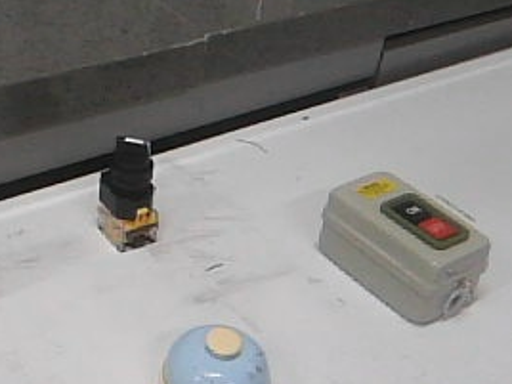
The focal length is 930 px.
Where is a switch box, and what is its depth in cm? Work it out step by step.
Pixel: (413, 255)
Opposite edges: (329, 195), (474, 297)
Span in pixels = √((474 − 329)² + (297 − 195)²) = 177 px
True span ≈ 11.3 cm
Distance from the camera = focal length × true span / span in pixels = 930 × 11.3 / 177 = 59.4 cm
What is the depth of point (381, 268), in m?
0.60
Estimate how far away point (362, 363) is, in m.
0.56
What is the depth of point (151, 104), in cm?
70.3
